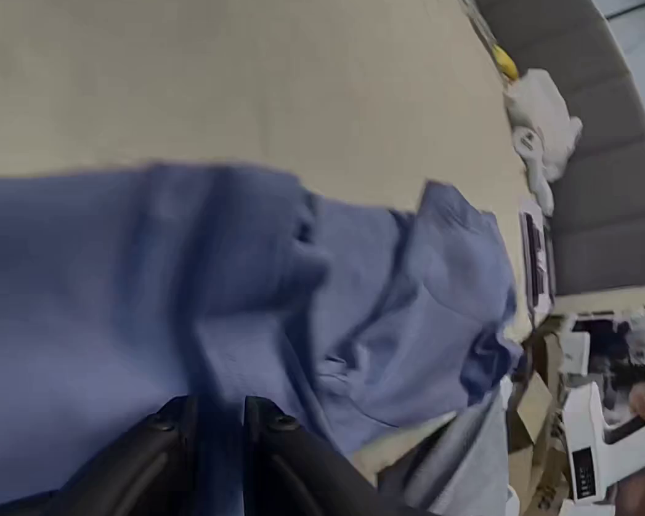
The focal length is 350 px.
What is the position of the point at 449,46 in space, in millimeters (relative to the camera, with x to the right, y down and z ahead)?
(198, -291, 427)

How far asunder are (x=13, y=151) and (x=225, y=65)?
0.370 ft

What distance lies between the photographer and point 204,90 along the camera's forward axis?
147 mm

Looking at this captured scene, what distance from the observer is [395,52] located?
0.296 metres

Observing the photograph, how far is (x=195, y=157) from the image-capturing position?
0.139 meters

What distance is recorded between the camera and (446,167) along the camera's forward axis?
0.319 m

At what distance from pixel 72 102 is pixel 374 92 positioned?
0.214m

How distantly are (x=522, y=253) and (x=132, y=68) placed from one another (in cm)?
53.4

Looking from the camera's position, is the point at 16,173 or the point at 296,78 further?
the point at 296,78

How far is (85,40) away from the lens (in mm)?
107

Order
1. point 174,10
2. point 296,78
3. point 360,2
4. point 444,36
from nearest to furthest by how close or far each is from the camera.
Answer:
point 174,10 < point 296,78 < point 360,2 < point 444,36

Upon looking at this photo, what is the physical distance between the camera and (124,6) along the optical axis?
12.1cm

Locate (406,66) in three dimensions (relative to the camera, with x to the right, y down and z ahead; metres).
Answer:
(0.091, -0.182, 0.306)

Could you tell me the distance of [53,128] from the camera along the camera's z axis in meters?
0.097

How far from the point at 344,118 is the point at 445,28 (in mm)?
384

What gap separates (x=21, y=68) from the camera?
0.088 meters

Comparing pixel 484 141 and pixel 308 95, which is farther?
pixel 484 141

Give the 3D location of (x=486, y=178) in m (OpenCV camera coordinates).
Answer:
(0.208, -0.094, 0.404)

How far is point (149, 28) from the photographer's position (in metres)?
0.130

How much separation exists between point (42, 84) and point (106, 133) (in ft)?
0.119

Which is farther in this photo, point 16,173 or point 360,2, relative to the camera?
point 360,2

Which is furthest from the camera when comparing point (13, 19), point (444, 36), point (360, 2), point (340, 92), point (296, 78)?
point (444, 36)

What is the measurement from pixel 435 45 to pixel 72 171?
44.3cm
